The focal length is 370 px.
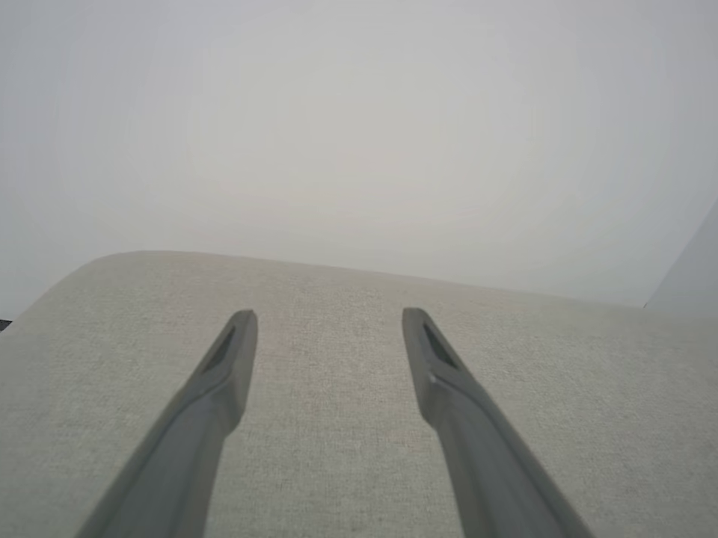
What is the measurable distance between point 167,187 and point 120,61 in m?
0.192

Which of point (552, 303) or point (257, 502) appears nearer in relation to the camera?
point (257, 502)

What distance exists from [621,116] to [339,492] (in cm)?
65.4

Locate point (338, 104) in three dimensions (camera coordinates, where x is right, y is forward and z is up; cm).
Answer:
(-3.0, 52.9, 24.2)

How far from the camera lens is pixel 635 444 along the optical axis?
28.4 cm

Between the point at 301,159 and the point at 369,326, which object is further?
the point at 301,159

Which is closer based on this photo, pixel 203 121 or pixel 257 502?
pixel 257 502

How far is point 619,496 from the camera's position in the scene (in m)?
0.250

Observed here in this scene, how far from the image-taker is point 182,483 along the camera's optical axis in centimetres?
6.3

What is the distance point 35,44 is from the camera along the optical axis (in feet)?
1.486

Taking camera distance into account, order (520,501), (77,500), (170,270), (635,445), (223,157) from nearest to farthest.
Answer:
(520,501), (77,500), (635,445), (170,270), (223,157)

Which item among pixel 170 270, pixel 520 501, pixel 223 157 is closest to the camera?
pixel 520 501

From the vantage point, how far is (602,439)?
284mm

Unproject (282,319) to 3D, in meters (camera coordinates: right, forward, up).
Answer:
(-0.074, 0.349, -0.048)

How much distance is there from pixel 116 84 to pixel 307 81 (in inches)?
10.97

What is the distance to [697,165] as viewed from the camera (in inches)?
24.71

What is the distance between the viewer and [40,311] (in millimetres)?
332

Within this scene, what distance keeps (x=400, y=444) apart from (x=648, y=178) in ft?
2.164

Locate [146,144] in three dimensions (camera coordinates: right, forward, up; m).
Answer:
(-0.334, 0.548, 0.196)

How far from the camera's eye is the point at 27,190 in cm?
57.8

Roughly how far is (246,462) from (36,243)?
2.295 feet

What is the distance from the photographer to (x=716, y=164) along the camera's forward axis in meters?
0.631

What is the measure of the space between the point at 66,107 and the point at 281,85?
1.085 feet
